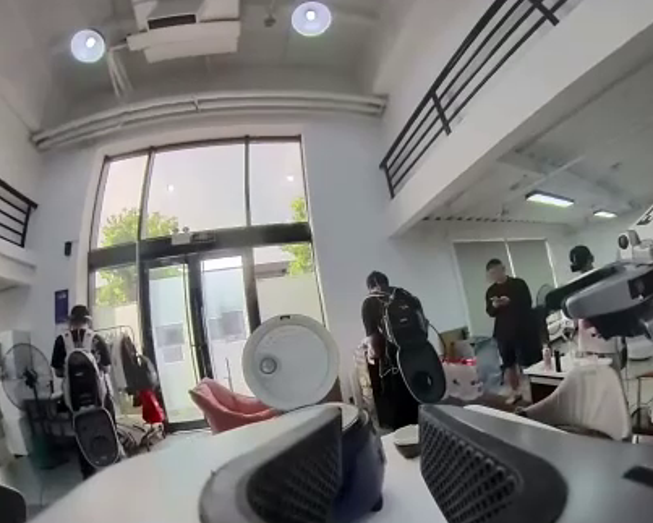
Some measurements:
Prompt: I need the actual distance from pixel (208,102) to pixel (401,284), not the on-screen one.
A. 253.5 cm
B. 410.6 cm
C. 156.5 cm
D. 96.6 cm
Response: B.

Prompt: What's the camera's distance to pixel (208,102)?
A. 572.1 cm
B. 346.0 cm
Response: B.

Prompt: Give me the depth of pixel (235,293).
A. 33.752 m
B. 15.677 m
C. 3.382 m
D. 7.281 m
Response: C.

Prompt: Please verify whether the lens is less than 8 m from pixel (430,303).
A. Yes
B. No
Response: A.

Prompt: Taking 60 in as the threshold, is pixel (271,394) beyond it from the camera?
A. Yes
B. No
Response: B.

